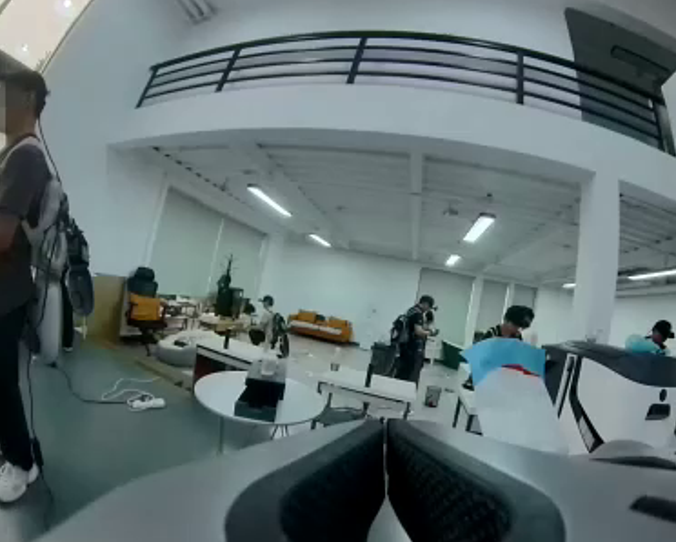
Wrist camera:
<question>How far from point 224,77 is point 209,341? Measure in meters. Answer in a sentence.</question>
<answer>Point 209,341 and point 224,77 are 2.839 meters apart.</answer>
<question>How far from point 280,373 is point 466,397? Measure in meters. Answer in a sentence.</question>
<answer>Point 466,397 and point 280,373 are 1.607 meters apart.</answer>
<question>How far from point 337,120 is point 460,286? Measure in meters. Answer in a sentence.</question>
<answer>Point 460,286 and point 337,120 are 5.663 meters apart.</answer>
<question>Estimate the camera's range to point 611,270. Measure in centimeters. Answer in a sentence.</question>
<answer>The depth of point 611,270 is 144.8 centimeters.</answer>
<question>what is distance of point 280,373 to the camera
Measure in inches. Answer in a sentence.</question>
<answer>Point 280,373 appears at a camera distance of 44.0 inches.</answer>
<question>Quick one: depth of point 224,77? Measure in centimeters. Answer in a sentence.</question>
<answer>From where the picture was taken, point 224,77 is about 279.2 centimeters away.</answer>
